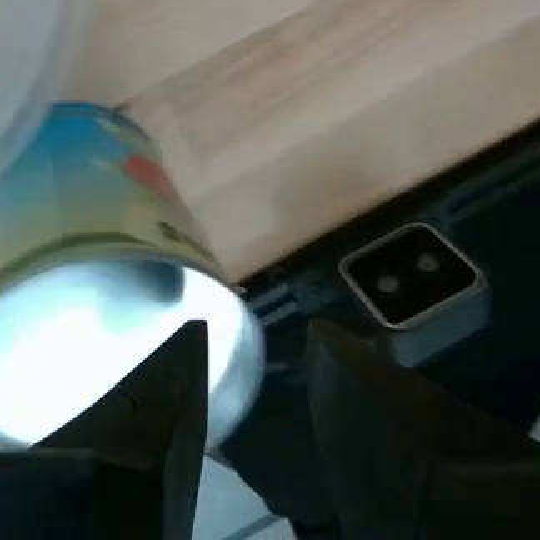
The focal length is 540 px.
The gap from the gripper tips to the can at column 84, row 259 is around 1.5 inches.
